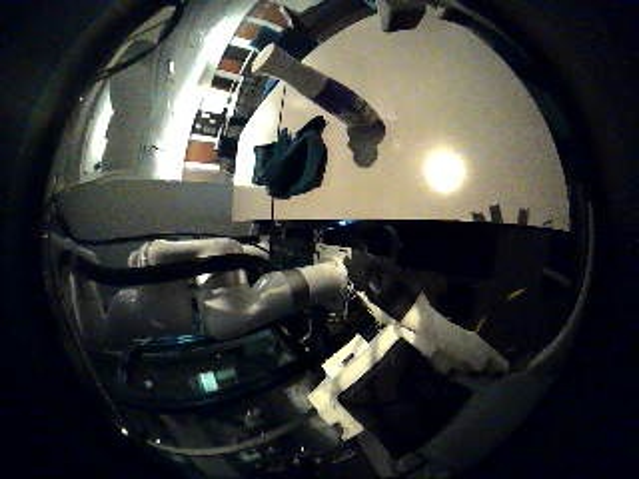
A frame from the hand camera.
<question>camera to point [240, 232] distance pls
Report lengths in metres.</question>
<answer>2.318 metres</answer>
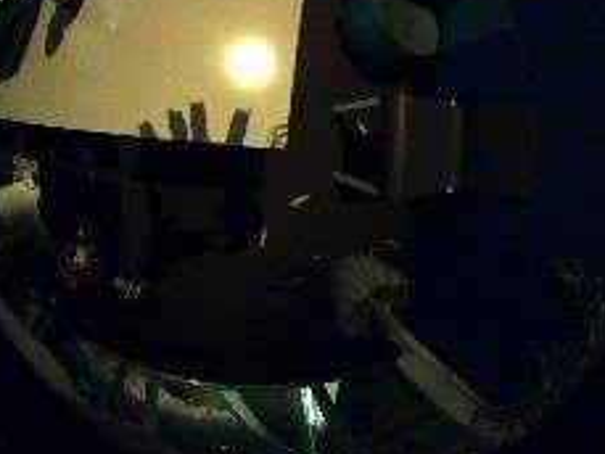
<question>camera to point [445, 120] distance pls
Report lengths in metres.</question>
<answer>0.679 metres</answer>
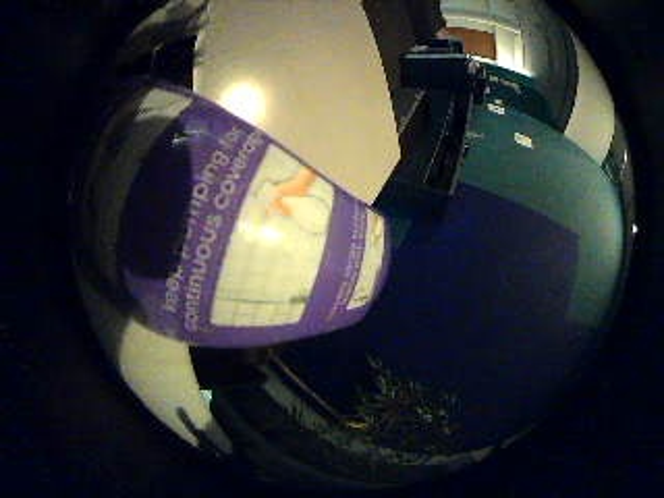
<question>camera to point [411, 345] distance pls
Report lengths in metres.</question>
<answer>0.962 metres</answer>
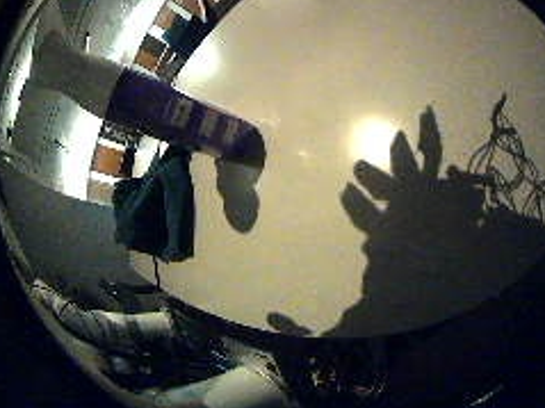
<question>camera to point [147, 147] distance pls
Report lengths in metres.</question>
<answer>0.755 metres</answer>
